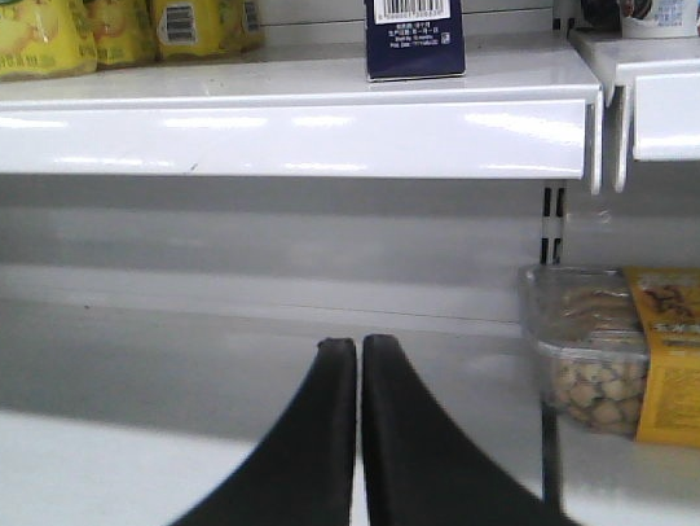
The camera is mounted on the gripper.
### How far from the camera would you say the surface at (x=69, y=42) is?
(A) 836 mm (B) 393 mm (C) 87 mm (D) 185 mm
B

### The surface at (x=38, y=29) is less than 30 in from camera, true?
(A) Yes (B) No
A

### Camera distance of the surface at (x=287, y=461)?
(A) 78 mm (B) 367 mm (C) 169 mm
A

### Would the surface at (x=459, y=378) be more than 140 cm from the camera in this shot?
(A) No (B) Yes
A

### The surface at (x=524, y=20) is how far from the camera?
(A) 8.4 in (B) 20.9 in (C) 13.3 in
B

